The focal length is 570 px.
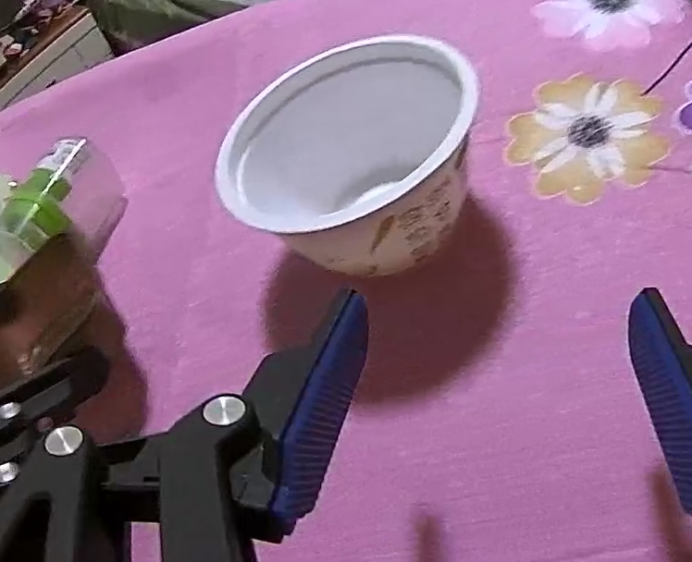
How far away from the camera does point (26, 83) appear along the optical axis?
1.666 meters

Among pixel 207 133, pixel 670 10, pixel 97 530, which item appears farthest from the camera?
pixel 207 133

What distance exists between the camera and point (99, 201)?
29.2cm

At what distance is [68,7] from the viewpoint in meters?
1.773

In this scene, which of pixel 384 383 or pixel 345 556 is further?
pixel 384 383

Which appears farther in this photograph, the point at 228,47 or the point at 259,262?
the point at 228,47

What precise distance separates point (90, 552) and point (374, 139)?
0.193 metres

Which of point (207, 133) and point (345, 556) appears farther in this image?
point (207, 133)

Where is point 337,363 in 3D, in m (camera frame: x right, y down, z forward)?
(-0.002, 0.015, 0.105)

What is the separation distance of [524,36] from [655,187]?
111 millimetres

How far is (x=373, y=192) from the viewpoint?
235 mm

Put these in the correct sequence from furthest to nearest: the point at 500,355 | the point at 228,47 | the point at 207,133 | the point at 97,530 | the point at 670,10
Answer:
the point at 228,47
the point at 207,133
the point at 670,10
the point at 500,355
the point at 97,530

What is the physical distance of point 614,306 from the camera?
164 mm

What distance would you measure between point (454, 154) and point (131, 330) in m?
0.166

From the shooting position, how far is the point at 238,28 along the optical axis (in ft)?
1.146

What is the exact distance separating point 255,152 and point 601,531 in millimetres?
173

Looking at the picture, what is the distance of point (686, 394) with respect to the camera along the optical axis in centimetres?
7.7

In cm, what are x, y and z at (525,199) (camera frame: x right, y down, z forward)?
(6.6, -3.0, 20.0)

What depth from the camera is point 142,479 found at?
80 mm

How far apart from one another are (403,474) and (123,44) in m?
1.944

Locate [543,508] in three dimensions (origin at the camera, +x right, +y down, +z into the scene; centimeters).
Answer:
(4.9, 6.5, 14.1)

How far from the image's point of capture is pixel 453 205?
0.614 feet

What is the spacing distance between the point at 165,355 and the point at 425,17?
0.215m
